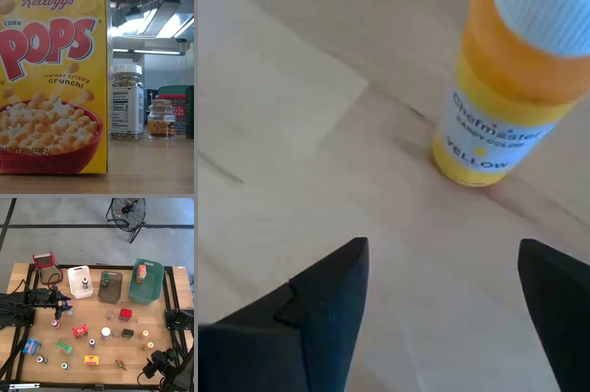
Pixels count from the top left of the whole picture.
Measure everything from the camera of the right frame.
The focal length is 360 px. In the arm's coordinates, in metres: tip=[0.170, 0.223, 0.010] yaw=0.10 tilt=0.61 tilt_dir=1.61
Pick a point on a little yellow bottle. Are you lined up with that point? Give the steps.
Little yellow bottle: at (525, 93)
Going straight down, the gripper lands at: (438, 259)
Gap right in the picture ≈ 0.012 m
Gap up in the picture ≈ 0.031 m
Picture right, in the arm's axes = (cos(yaw), sin(yaw)) = (cos(0.10), sin(0.10)) = (0.995, 0.100)
Picture up, in the arm's axes = (-sin(yaw), cos(yaw)) = (-0.100, 0.995)
Move = gap right × picture right + gap up × picture up = 0.012 × (0.995, 0.100) + 0.031 × (-0.100, 0.995) = (0.009, 0.032) m
Goal = tip + move = (0.170, 0.223) + (0.009, 0.032) = (0.179, 0.255) m
Length of the move = √(0.009² + 0.032²) = 0.033 m
Lined up (within 0.02 m)? 0.033 ≥ 0.02, so no
